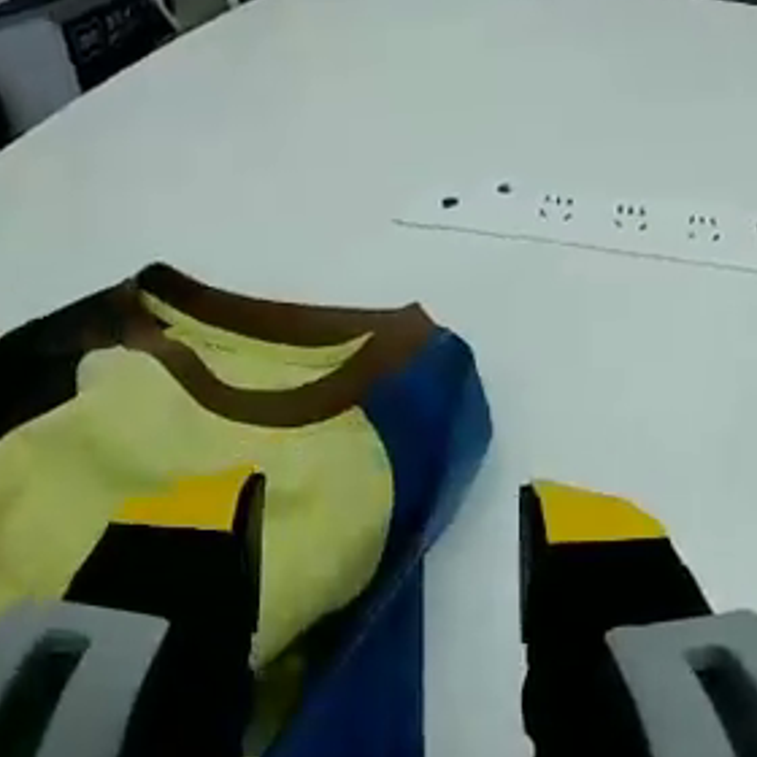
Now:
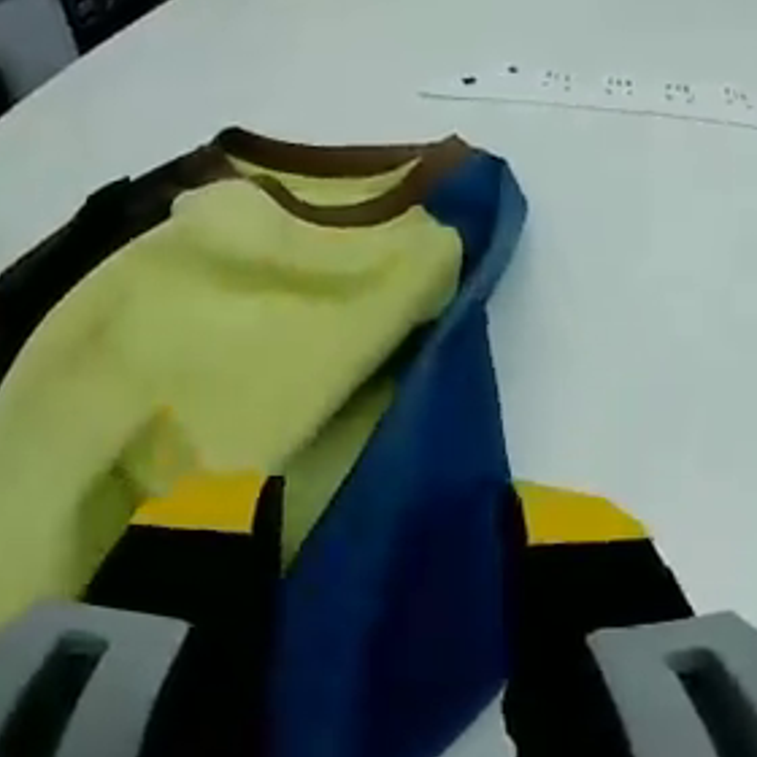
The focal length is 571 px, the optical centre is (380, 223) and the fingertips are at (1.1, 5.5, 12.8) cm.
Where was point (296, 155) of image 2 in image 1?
[227, 306]
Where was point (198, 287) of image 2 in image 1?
[89, 488]
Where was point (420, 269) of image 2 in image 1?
[342, 509]
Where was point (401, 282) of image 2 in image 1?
[327, 519]
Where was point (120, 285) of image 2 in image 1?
[10, 478]
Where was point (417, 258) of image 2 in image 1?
[342, 491]
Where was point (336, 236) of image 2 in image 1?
[255, 439]
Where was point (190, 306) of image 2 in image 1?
[78, 512]
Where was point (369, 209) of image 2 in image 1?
[301, 400]
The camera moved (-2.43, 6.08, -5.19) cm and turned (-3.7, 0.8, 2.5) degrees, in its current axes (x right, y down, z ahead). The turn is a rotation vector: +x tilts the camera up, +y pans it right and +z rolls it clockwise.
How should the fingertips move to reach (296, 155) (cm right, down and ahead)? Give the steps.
In image 1: (227, 306)
Lens distortion: small
With the camera's turn undone = (227, 306) rotated by (3.7, -0.8, -2.5) degrees = (223, 276)
Disparity in y = 276 - 155 = 121 px
Pixels from centre = 276 - 223 = 53 px
Depth = (focal length · move down - pixels from centre · move ahead) / disparity = (571 · 6.08 - 53 · (-5.19)) / 121 = (3471.68 - (-275.07)) / 121 = 3746.75 / 121 = 31.0 cm
Right of the camera = (x - centre x) · depth / focal length = (296 - 380) · 31.0 / 571 = -4.6 cm
Down from the camera = (y - centre y) · depth / focal length = (155 - 223) · 31.0 / 571 = -3.7 cm
Offset = (right, down, depth) - fingertips = (-4.6, -3.7, 31.0) - (1.1, 5.5, 12.8) = (-5.7, -9.2, 18.2) cm
Is that point where the fingertips would close? no
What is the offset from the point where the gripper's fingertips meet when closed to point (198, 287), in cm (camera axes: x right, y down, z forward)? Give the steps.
In image 1: (89, 488)
Lens distortion: too large to triangulate
Depth ≈ 22.7 cm
Right of the camera ≈ -7.5 cm
Down from the camera ≈ 2.7 cm
Offset = (right, down, depth) - fingertips = (-7.5, 2.7, 22.7) - (1.1, 5.5, 12.8) = (-8.6, -2.8, 9.9) cm
Is that point where the fingertips would close? no
